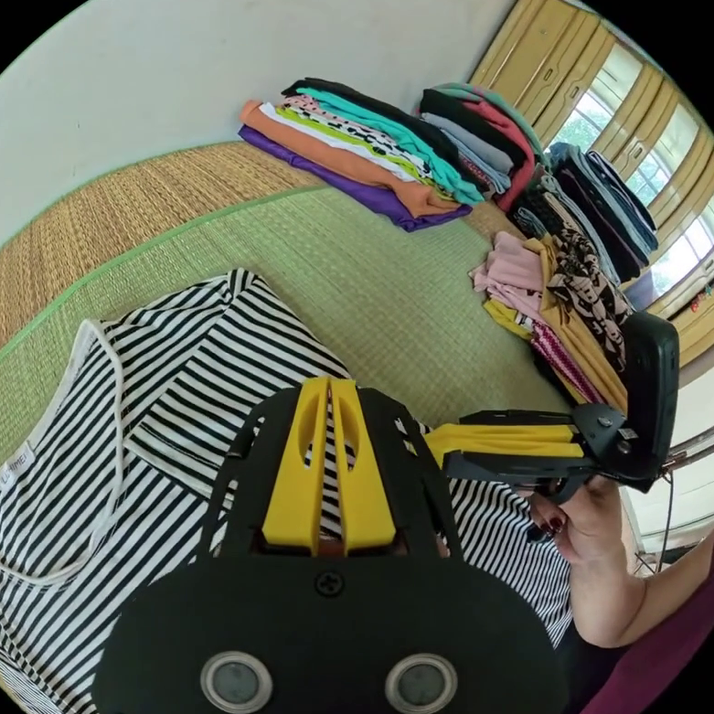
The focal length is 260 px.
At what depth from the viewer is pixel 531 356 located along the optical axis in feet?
1.49

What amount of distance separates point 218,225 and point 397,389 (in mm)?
357

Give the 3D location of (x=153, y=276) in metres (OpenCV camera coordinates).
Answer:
(-0.255, -0.112, 0.256)

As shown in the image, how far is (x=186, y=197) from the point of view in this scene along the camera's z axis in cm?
34.7

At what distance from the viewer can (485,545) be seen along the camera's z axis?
0.743 ft

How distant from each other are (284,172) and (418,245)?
336 mm

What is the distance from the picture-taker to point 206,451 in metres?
0.19

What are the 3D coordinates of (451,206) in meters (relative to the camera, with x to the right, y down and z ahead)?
(0.245, -0.388, 0.583)

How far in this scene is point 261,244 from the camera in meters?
0.34

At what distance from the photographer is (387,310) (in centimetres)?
36.2

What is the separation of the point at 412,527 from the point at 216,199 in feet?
1.70

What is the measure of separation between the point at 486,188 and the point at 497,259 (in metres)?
0.29

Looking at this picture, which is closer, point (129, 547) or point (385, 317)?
point (129, 547)

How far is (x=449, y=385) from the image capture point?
0.34 m

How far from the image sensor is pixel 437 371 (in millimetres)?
340

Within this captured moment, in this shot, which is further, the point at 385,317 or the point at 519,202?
the point at 519,202

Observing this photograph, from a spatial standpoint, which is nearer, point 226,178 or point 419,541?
point 419,541

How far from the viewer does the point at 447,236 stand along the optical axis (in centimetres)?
56.7

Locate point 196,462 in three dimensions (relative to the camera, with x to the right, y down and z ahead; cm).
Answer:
(-13.8, 8.8, 18.0)

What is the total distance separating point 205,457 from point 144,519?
0.08m

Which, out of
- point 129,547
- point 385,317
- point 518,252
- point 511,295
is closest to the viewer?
point 129,547

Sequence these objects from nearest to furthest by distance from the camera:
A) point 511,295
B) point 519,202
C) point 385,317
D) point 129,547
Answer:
point 129,547
point 385,317
point 511,295
point 519,202

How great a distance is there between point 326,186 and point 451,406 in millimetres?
501
